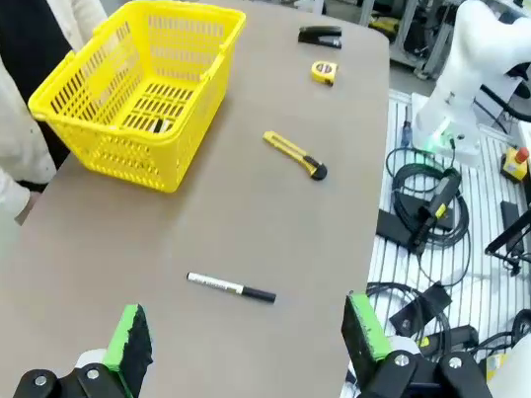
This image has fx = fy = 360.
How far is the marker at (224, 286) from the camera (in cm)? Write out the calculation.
Actual size ≈ 13.7 cm
Edge pixels: (186, 276), (274, 299)
Size in the image = sqrt((274 - 186)^2 + (299 - 276)^2) = 91 px
Distance from the camera = focal length * actual size / size in the image = 360 * 13.7 / 91 = 54.2 cm
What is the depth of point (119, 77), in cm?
67.4
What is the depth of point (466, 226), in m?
0.738
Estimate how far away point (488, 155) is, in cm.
87.8
